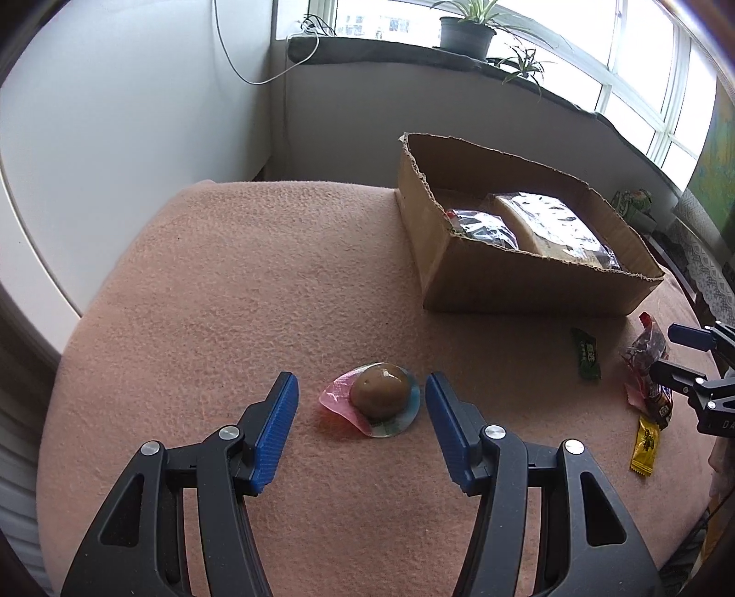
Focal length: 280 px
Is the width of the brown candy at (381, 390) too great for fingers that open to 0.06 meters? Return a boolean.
false
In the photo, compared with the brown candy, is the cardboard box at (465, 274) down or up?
up
